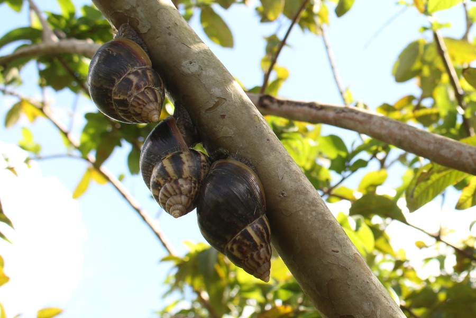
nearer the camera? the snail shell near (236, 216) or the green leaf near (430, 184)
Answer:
The snail shell
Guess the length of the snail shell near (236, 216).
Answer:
7.1 cm
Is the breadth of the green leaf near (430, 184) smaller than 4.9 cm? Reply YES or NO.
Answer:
YES
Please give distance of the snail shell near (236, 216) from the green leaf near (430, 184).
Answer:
20.1 cm
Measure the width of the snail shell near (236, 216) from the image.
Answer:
4.0 cm
